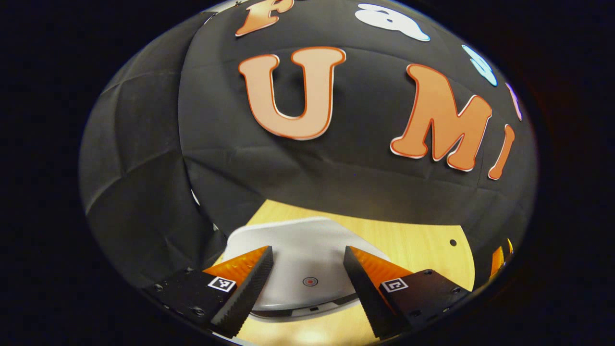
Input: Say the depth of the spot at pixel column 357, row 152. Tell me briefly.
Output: 39.2 centimeters from the camera.
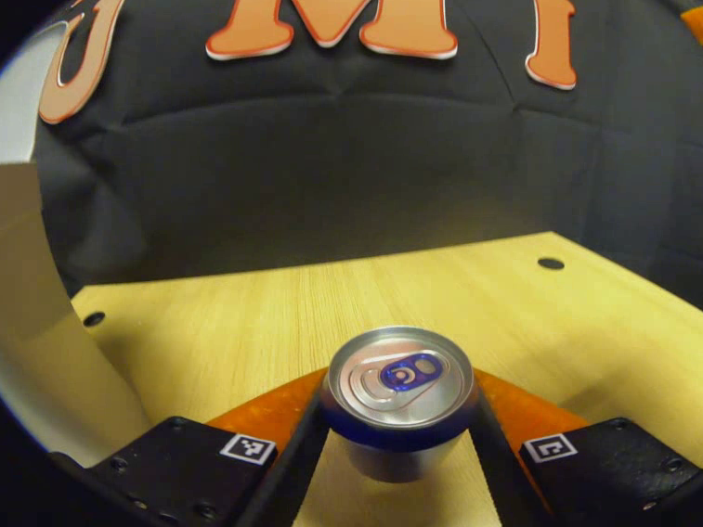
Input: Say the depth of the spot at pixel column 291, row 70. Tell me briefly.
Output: 15.3 centimeters from the camera.
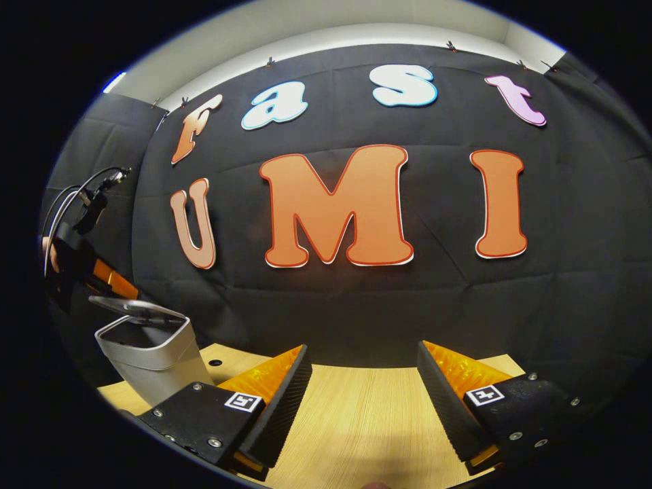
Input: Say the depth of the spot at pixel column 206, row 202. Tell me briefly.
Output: 55.5 centimeters from the camera.
